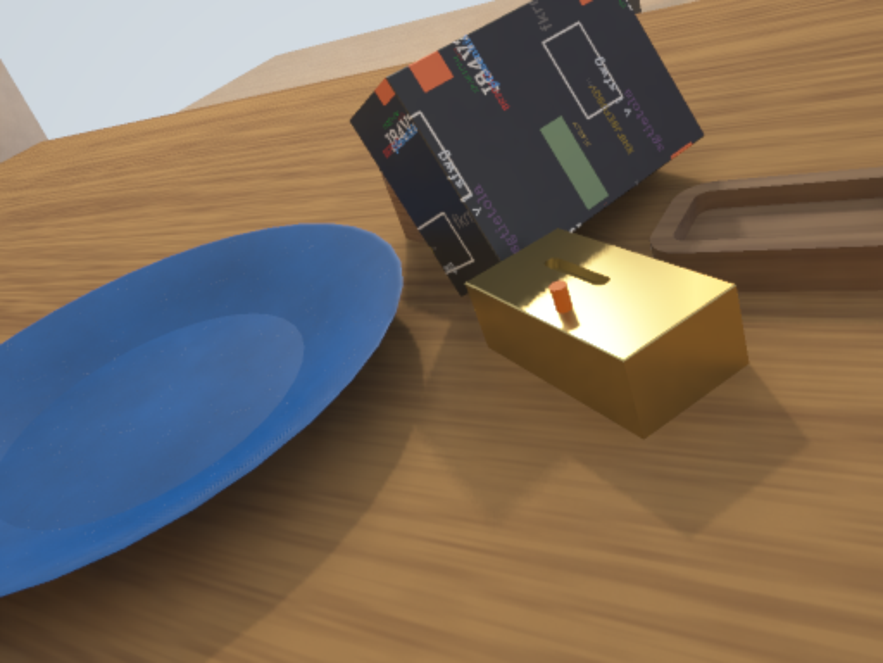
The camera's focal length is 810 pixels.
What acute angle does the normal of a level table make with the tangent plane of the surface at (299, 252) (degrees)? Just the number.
64

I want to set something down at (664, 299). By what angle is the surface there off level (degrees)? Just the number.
0

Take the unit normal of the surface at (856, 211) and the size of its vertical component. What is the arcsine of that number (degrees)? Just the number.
90

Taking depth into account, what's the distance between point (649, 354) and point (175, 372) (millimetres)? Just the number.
232

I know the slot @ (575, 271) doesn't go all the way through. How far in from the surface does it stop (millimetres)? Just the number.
4

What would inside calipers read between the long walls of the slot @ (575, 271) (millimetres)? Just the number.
6

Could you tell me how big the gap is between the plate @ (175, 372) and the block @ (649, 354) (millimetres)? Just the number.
28

